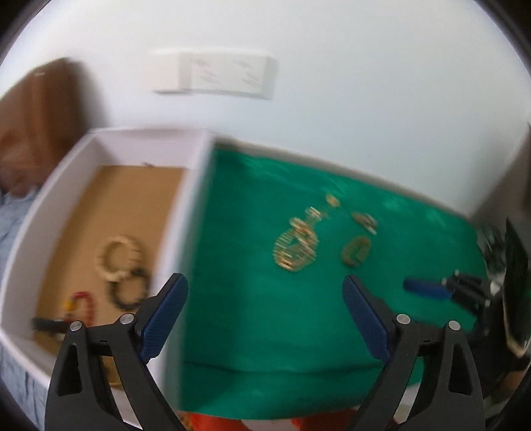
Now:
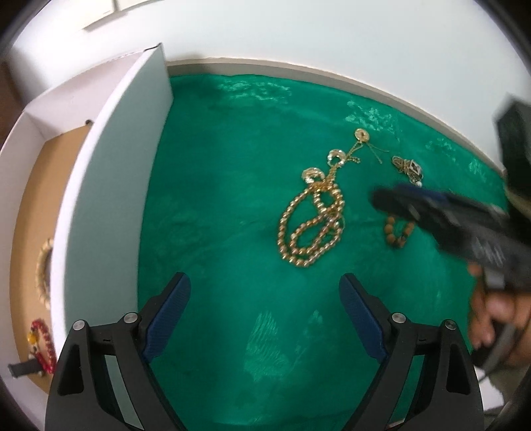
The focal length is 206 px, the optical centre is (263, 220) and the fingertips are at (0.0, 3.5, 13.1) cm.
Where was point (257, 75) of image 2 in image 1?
[268, 158]
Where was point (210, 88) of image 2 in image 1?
[239, 163]
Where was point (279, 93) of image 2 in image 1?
[281, 171]
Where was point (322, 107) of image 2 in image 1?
[309, 182]
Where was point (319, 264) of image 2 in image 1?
[302, 272]
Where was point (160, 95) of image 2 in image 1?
[212, 164]
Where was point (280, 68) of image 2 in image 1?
[284, 155]
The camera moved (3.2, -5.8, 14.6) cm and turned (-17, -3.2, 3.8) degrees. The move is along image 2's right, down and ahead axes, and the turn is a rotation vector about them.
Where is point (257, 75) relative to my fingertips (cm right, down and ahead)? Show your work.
Match in image 1: (268, 158)
Lens distortion: too large to triangulate
Depth ≈ 23.4 cm
Right of the camera ≈ -0.9 cm
Down from the camera ≈ -20.1 cm
From the fingertips = (right, down, depth) - fingertips = (-0.9, -20.1, 23.4) - (0.0, 3.5, 13.1) = (-0.9, -23.6, 10.3) cm
Between the fingers? no
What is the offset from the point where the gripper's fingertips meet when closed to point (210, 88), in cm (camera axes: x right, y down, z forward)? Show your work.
Match in image 1: (239, 163)
Lens distortion: too large to triangulate
Depth ≈ 23.5 cm
Right of the camera ≈ -7.3 cm
Down from the camera ≈ -18.3 cm
From the fingertips = (right, down, depth) - fingertips = (-7.3, -18.3, 23.5) - (0.0, 3.5, 13.1) = (-7.3, -21.8, 10.4) cm
Between the fingers? no
